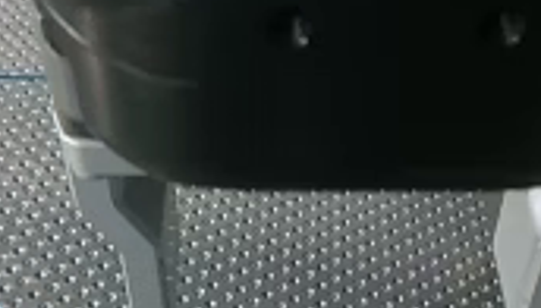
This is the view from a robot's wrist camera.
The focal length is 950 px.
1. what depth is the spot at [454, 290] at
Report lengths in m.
Around 0.730 m.
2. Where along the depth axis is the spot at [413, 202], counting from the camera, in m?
0.812 m from the camera.
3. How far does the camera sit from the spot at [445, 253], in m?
It's 0.765 m away.
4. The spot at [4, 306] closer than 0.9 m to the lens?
Yep
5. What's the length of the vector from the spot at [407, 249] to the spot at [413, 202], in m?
Just about 0.063 m.
